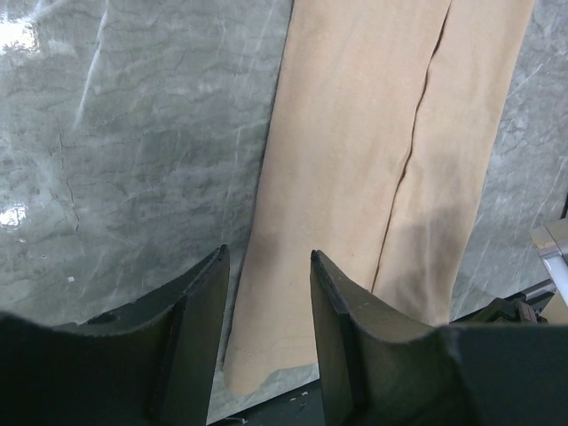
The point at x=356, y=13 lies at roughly 20.4 centimetres from the camera.
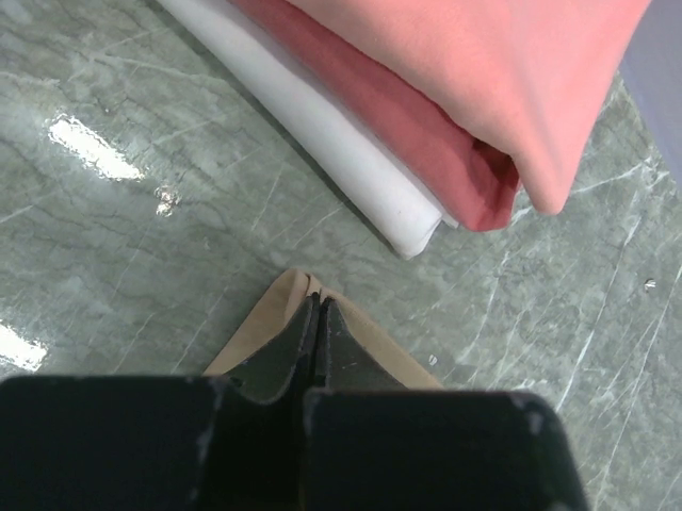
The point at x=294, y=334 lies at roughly 10.6 centimetres from the camera.
